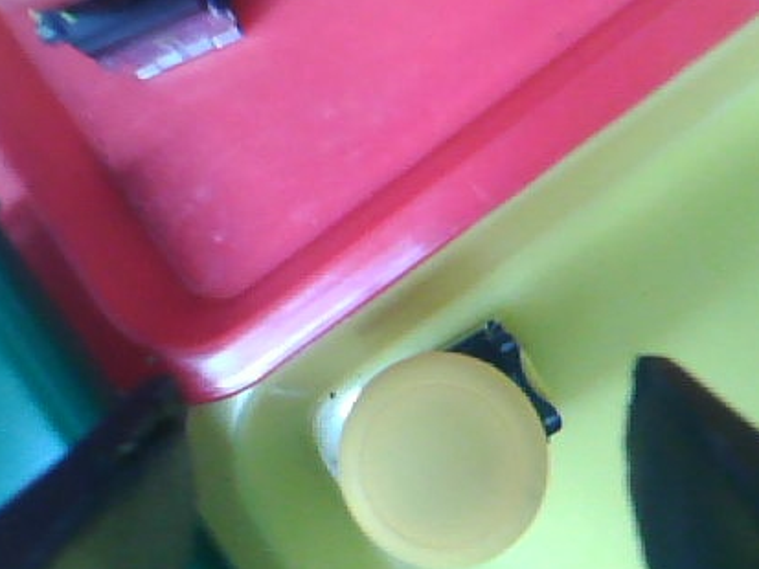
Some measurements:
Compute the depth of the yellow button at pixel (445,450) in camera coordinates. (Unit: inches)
6.4in.

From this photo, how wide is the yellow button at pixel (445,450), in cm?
3.8cm.

